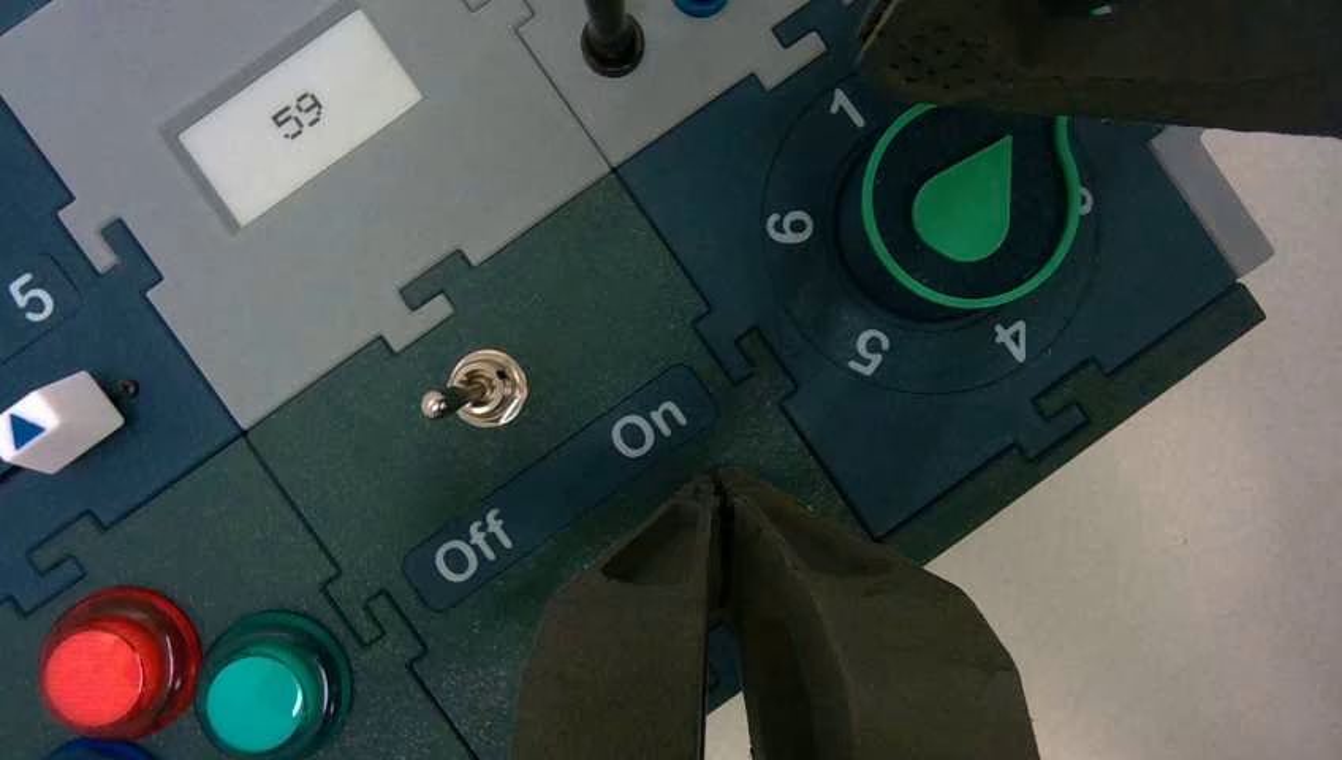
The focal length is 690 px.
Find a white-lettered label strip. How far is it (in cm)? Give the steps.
Position in the image: (554, 483)
Edges: (414, 588), (703, 387)
Apparent size = √((703 − 414)² + (588 − 387)²) = 352 px
Real size ≈ 7.7 cm
Depth = focal length × real size / apparent size = 690 × 7.7 / 352 = 15.1 cm
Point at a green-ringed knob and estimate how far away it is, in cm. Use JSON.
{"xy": [967, 201], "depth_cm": 12.8}
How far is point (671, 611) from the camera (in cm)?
8.0
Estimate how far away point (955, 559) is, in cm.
23.0
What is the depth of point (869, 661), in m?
0.071
